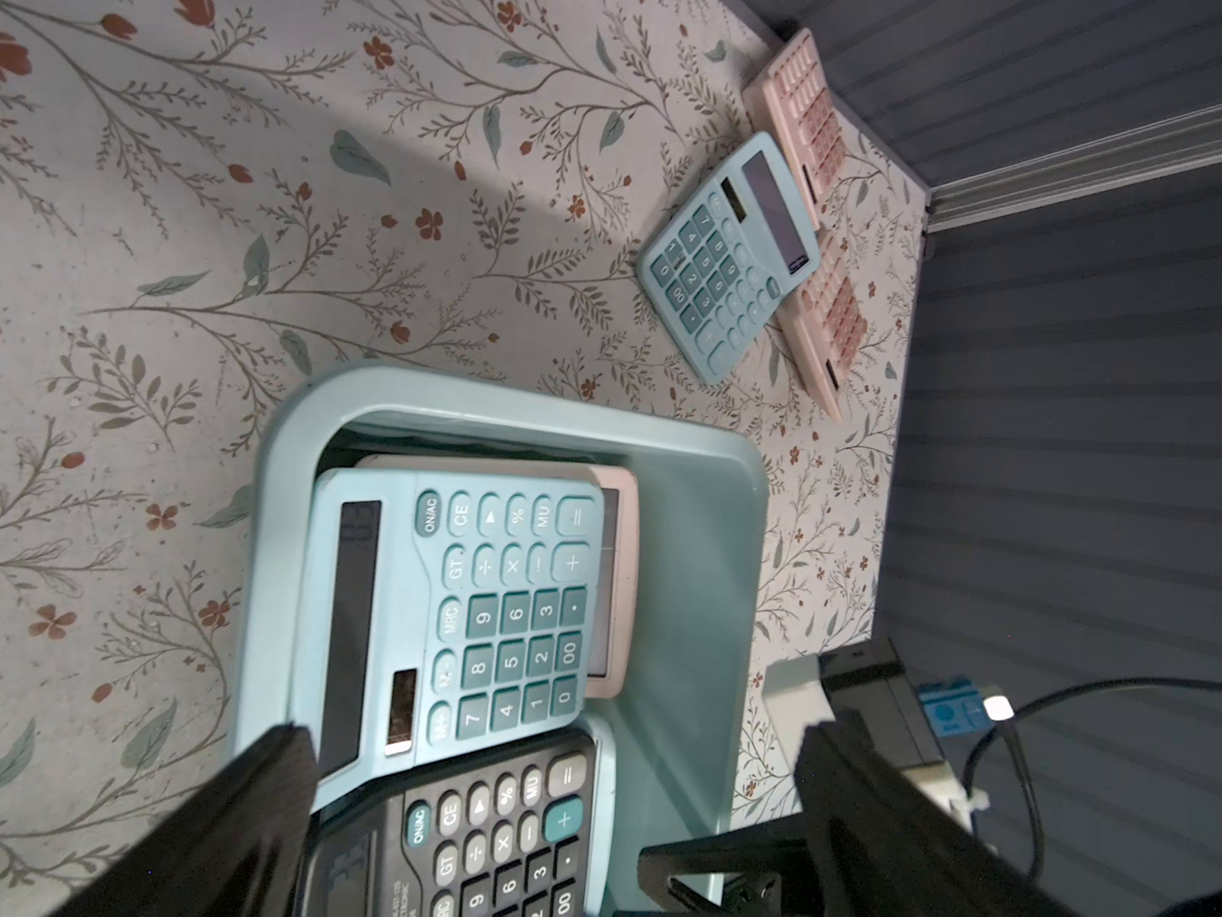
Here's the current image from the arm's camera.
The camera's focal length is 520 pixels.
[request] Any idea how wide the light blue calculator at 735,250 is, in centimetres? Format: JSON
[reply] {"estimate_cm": 15.2}
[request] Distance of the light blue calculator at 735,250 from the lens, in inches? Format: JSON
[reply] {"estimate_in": 15.8}
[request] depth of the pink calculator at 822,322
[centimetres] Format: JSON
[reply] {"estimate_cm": 47.7}
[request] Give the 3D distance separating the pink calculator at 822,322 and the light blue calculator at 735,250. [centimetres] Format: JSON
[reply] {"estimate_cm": 13.6}
